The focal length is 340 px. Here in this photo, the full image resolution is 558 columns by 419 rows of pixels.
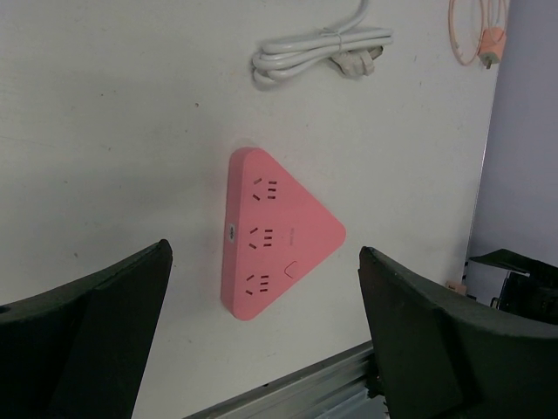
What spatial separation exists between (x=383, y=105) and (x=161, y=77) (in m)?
0.281

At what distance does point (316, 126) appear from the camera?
35.9 cm

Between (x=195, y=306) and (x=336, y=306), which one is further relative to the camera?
(x=336, y=306)

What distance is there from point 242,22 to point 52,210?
20.8cm

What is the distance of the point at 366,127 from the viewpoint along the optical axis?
41.3 cm

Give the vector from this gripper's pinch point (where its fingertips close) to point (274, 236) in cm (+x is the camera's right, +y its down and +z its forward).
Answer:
(0.3, 0.5, 15.1)

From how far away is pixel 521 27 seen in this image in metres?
0.666

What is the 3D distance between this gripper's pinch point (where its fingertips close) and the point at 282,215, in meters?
0.153

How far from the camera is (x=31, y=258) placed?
21.9 centimetres

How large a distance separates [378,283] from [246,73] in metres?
0.237

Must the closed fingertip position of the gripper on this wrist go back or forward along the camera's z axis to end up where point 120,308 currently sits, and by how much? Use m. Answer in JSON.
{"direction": "back", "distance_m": 0.047}

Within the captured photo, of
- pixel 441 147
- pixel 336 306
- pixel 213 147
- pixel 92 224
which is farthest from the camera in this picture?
pixel 441 147

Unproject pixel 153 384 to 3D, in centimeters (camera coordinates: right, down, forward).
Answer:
(-10.6, 14.8, 28.9)

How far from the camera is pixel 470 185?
0.636 meters

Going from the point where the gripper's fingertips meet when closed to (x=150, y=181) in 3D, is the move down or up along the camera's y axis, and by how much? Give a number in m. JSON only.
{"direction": "up", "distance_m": 0.041}

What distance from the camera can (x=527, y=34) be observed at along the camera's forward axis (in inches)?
25.94

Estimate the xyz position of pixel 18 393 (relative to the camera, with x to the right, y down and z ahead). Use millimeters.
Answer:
(-50, 35, 66)

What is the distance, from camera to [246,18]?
0.286 meters

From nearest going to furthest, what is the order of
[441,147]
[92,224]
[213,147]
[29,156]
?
[29,156] → [92,224] → [213,147] → [441,147]

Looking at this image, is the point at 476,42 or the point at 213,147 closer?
the point at 213,147

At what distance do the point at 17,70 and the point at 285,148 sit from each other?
0.214 metres

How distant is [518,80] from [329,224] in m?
0.615

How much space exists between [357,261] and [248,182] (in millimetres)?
229

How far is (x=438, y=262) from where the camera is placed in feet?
1.978

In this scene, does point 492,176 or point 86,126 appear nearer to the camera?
point 86,126

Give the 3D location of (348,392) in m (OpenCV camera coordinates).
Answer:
(0.101, 0.257, 0.482)

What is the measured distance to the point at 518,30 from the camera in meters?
0.670
